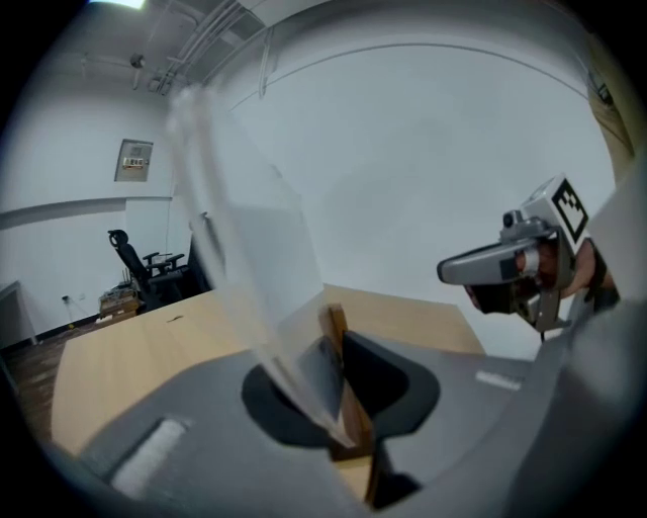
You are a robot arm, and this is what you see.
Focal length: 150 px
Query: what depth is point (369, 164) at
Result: 57.5 cm from the camera.
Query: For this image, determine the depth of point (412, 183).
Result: Around 52.0 cm.
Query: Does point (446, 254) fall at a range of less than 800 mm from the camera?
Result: yes
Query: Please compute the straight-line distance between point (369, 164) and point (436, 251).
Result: They're about 44.6 cm apart.
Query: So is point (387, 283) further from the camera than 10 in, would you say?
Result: yes
